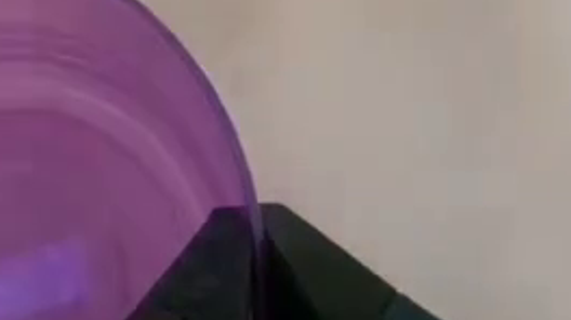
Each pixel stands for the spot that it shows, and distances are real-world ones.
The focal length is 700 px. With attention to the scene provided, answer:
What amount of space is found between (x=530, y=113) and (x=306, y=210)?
0.057 m

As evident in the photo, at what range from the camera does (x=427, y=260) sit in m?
0.163

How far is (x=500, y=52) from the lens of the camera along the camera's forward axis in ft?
0.572

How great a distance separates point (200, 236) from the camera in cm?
9.3

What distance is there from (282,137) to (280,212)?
6.3cm

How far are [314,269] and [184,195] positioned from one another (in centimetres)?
6.7

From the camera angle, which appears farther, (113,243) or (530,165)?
(530,165)

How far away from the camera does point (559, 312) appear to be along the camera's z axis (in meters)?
0.163

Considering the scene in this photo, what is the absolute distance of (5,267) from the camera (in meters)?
0.146

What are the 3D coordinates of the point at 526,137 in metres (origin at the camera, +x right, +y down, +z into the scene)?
(0.054, -0.006, 0.171)

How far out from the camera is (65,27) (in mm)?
137

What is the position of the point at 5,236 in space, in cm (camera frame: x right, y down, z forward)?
(-6.1, 1.7, 14.7)

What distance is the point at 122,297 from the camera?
148mm

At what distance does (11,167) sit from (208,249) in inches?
3.09

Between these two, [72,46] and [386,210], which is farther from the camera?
[386,210]

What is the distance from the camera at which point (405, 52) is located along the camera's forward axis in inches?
6.80

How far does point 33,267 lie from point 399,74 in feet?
0.312

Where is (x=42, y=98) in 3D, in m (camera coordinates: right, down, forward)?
(-0.053, -0.013, 0.146)

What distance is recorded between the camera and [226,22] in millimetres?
171

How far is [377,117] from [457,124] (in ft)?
0.060
